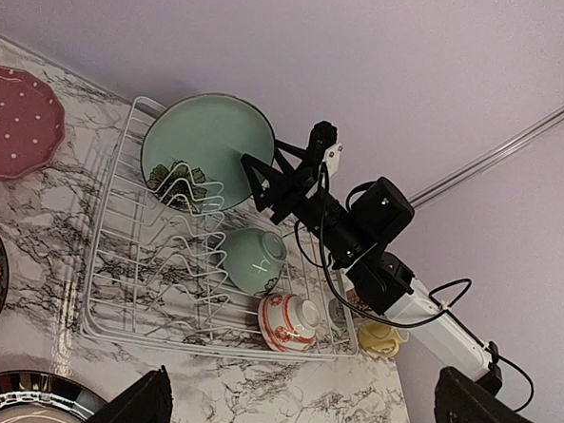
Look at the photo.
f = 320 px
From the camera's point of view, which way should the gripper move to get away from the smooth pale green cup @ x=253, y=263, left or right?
Right
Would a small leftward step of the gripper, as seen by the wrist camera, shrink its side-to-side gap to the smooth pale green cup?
Yes
